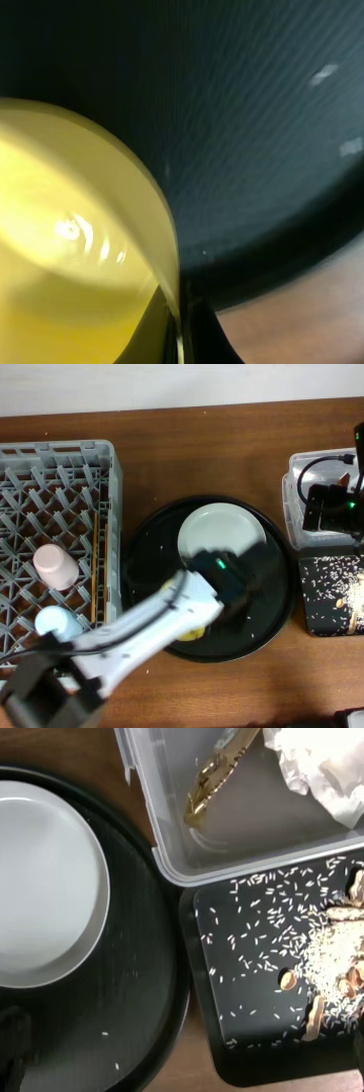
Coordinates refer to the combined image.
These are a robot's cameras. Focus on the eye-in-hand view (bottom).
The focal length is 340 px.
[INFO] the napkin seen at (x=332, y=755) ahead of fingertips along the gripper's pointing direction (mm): 209
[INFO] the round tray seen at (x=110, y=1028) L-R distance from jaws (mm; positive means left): 81
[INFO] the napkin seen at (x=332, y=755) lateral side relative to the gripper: right
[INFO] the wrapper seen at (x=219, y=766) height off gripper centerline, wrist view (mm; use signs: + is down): -56
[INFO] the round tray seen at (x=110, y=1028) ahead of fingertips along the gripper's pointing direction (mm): 184
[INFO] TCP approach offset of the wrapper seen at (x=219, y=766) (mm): 222
